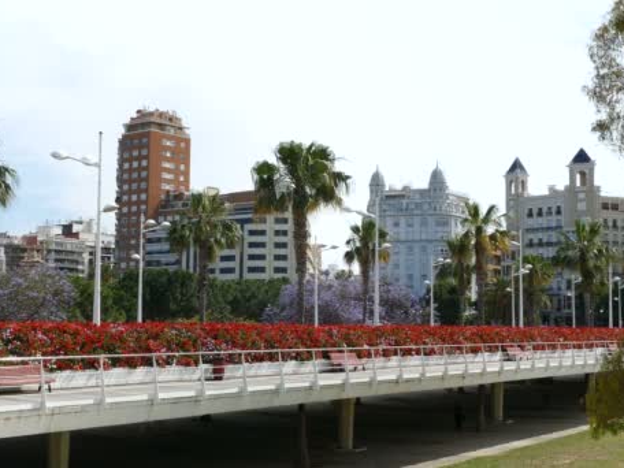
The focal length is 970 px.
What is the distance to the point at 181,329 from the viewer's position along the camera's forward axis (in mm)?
29553

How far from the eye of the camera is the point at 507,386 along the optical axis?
6806 cm

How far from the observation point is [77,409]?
1996 cm

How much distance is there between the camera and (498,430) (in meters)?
45.4

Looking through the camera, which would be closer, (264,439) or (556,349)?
(264,439)

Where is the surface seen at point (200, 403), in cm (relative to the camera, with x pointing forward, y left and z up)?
(2333, 269, -408)

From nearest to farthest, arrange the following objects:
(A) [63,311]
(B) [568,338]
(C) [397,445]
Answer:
(C) [397,445]
(B) [568,338]
(A) [63,311]

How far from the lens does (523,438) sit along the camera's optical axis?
1674 inches

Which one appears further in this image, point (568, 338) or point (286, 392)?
point (568, 338)

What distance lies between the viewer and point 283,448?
37641 mm

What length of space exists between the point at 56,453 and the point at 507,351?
1189 inches

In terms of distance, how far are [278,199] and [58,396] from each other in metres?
25.8

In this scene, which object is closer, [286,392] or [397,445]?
[286,392]

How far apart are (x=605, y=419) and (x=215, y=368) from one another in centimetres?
1312

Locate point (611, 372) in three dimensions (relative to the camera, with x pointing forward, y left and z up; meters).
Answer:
(18.32, -5.59, -2.60)

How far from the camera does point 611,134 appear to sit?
18.8 m

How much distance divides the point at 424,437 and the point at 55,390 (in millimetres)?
22906

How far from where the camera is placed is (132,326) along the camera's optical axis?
93.0ft

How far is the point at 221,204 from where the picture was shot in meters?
56.1

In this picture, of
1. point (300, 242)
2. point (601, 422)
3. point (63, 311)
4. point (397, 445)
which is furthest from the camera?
point (63, 311)

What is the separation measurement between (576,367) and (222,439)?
1843 centimetres

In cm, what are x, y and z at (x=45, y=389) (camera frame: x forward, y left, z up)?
(2072, 574, -335)

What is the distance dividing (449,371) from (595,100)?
58.7ft
